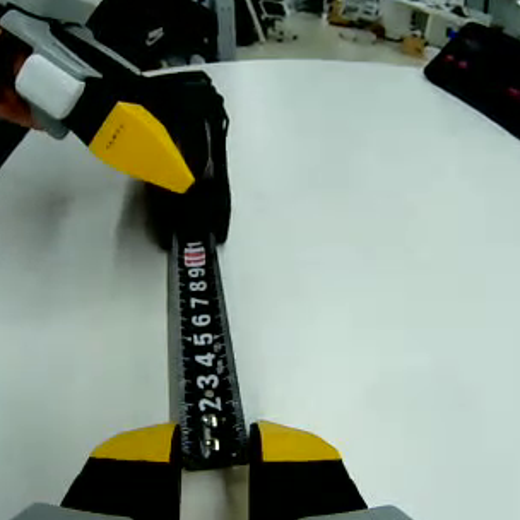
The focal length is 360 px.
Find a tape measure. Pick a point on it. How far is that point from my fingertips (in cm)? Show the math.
Where the fingertips would meet: pixel (226, 408), depth: about 12.5 cm
Tape measure: pixel (209, 402), depth: about 11.8 cm
Ahead = object depth - fingertip depth = 11.8 - 12.5 = -0.7 cm
Right of the fingertips: about -0.6 cm
Down from the fingertips: about -0.6 cm
Distance = sqrt(ahead^2 + right^2 + down^2) = sqrt((-0.7)^2 + (-0.6)^2 + (-0.6)^2) = 1.1 cm
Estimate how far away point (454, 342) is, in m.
0.141
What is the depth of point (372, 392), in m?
0.132
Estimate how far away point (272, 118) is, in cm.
34.7
